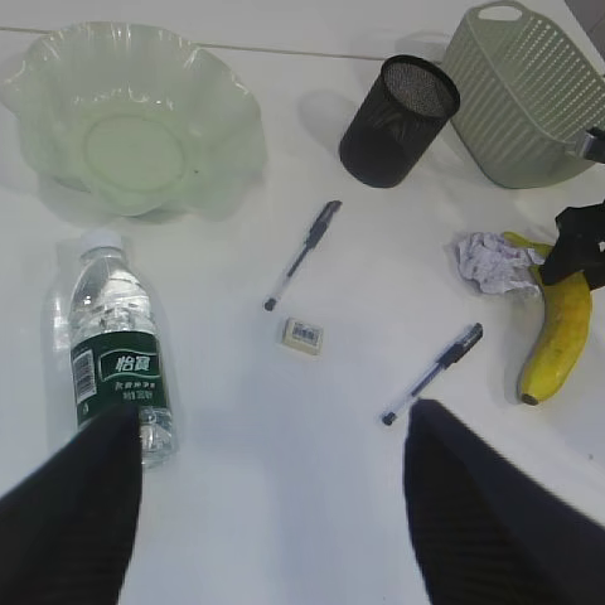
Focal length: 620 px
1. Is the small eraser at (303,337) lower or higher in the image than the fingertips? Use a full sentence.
The small eraser at (303,337) is higher in the image.
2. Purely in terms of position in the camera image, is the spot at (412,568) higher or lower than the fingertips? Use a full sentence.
The spot at (412,568) is lower in the camera image.
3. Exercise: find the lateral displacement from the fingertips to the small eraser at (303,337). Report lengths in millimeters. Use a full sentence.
To be in line with the small eraser at (303,337), the fingertips should slide 28 millimeters right.
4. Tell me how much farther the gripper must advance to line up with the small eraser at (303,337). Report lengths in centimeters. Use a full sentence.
Depth-wise, along the approach, the small eraser at (303,337) lies in front of the fingers by 36.0 centimeters.
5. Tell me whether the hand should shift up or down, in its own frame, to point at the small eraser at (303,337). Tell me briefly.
It's down.
